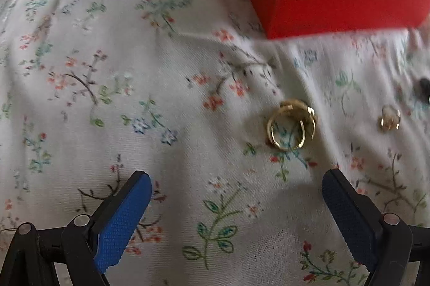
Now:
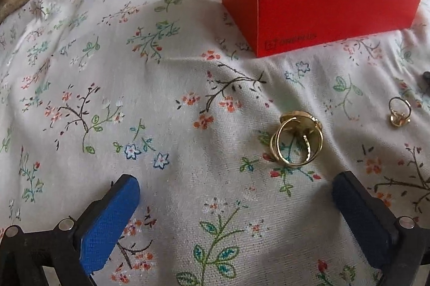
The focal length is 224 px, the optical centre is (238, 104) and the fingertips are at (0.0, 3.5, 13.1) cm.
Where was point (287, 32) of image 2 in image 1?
[301, 21]
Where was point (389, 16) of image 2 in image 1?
[400, 17]
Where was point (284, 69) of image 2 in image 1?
[292, 55]
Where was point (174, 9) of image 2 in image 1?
out of view
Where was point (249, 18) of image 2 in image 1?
[266, 3]
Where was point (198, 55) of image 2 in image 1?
[211, 34]
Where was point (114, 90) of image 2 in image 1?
[123, 61]
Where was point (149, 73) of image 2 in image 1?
[160, 46]
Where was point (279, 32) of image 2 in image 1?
[294, 20]
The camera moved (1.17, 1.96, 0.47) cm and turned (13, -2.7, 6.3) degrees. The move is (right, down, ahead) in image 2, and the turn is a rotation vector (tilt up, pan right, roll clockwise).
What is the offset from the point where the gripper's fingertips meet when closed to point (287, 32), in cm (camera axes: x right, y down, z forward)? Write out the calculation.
Same point in image 1: (301, 21)
Lens distortion: too large to triangulate
Estimated depth ≈ 14.1 cm
Right of the camera ≈ 3.2 cm
Down from the camera ≈ -4.8 cm
Offset = (right, down, depth) − fingertips = (3.2, -4.8, 14.1) − (0.0, 3.5, 13.1) = (3.2, -8.3, 1.0) cm
Between the fingers? no
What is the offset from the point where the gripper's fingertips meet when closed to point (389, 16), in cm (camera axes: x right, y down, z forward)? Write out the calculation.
Same point in image 1: (400, 17)
Lens distortion: too large to triangulate
Estimated depth ≈ 15.5 cm
Right of the camera ≈ 13.4 cm
Down from the camera ≈ -7.9 cm
Offset = (right, down, depth) − fingertips = (13.4, -7.9, 15.5) − (0.0, 3.5, 13.1) = (13.4, -11.4, 2.4) cm
Between the fingers? no
